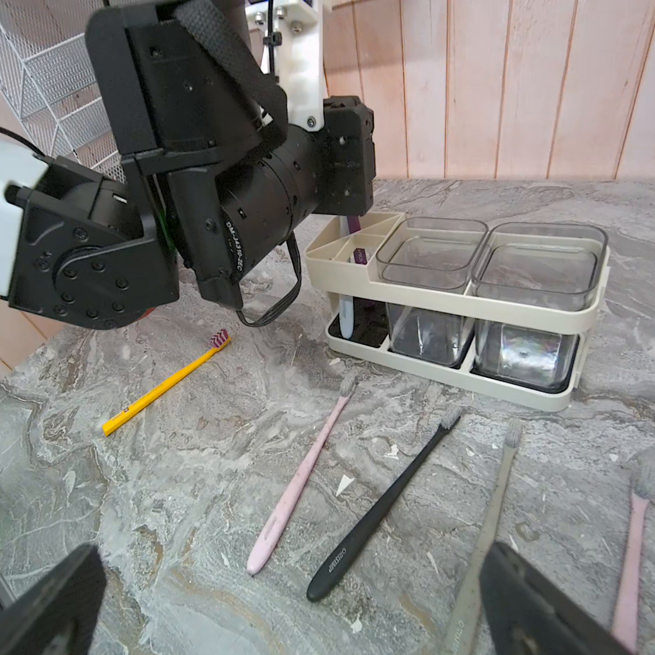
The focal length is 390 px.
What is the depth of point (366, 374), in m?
0.408
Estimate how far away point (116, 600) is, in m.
0.323
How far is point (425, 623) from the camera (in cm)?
25.3
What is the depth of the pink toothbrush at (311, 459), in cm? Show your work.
True size ~ 18.8 cm
Endpoints: (249, 573), (356, 377)
Size in pixels = sqrt((356 - 249)**2 + (573 - 377)**2) = 223 px
Distance from the camera = focal length * true size / size in pixels = 390 * 18.8 / 223 = 32.9 cm
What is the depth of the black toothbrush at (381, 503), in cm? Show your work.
True size ~ 17.8 cm
Endpoints: (309, 600), (452, 410)
Size in pixels = sqrt((452 - 309)**2 + (600 - 410)**2) = 238 px
Distance from the camera = focal length * true size / size in pixels = 390 * 17.8 / 238 = 29.2 cm
